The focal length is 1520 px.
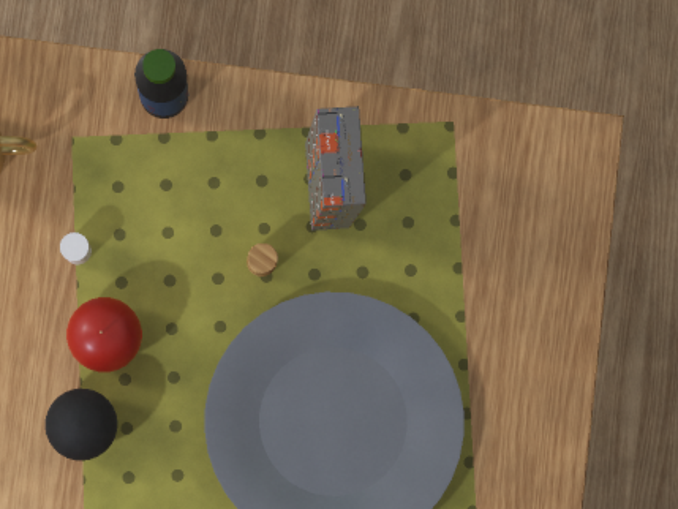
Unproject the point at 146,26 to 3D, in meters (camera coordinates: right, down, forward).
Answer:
(-0.314, -0.373, 2.464)

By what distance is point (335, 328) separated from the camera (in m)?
1.50

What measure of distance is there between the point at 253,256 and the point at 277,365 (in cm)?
11.3

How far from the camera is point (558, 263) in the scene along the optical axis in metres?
1.53

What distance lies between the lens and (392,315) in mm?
1498

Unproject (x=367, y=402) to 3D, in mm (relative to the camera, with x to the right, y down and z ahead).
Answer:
(28, 146, 1501)

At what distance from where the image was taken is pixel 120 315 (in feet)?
4.71

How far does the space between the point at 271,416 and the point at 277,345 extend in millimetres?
70

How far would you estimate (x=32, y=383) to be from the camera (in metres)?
1.48

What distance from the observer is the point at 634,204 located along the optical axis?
2497 millimetres

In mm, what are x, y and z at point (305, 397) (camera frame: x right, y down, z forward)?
(-33, 141, 1497)

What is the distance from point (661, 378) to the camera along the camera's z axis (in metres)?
2.47

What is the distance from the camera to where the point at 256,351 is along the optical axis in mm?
1489

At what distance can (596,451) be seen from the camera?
2.45 meters
